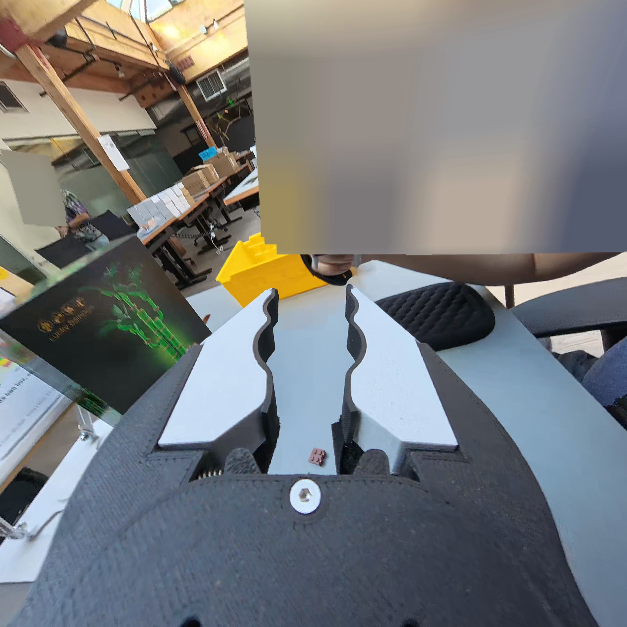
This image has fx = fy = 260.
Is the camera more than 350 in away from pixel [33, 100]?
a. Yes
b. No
b.
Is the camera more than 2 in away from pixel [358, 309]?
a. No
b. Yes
b.
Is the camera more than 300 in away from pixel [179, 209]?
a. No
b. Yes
a.
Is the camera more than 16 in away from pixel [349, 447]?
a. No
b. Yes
a.
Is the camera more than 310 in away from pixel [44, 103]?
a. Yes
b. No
b.
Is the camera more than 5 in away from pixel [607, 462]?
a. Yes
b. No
a.
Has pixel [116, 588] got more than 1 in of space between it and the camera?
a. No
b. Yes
b.
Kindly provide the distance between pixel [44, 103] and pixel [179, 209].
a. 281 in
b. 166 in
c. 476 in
b.
